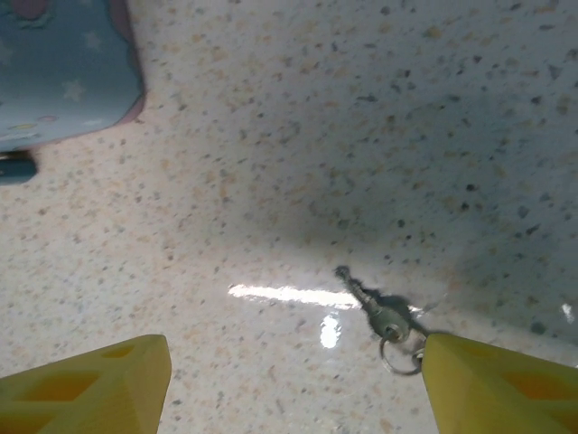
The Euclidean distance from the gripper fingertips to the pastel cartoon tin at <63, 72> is 4 inches.
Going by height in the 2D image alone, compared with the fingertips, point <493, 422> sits lower.
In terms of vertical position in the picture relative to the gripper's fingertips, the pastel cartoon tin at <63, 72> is further up.
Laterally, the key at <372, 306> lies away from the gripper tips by 1 inch to the right.
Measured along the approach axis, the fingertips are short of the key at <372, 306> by 1 inch.
